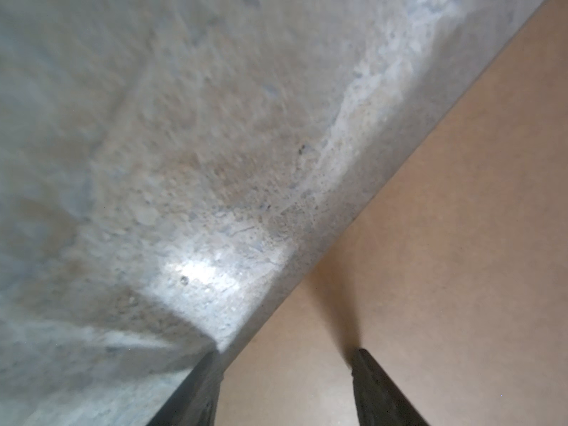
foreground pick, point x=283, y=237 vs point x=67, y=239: point x=67, y=239
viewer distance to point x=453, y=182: 8.9cm
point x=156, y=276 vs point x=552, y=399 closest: point x=156, y=276
